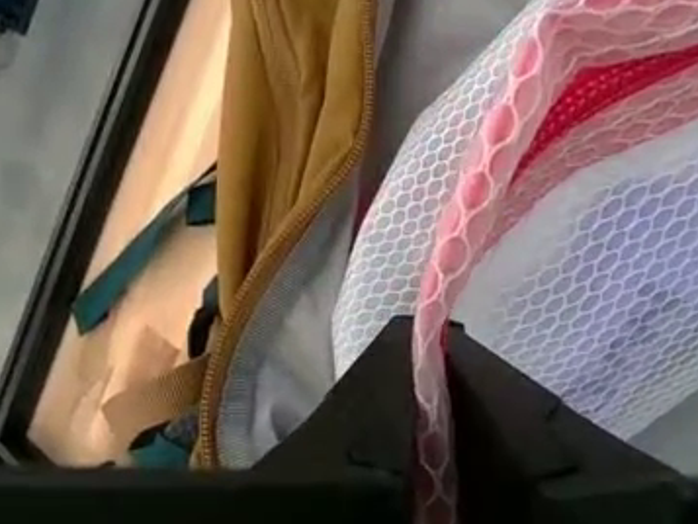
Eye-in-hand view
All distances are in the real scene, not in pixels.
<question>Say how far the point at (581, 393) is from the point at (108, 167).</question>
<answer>32.9 centimetres</answer>
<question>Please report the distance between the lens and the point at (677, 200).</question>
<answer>13.9 centimetres</answer>
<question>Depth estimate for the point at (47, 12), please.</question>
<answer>227.9 centimetres</answer>
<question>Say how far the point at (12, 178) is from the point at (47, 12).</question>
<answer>62.4 centimetres</answer>
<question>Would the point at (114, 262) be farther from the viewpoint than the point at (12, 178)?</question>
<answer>no</answer>
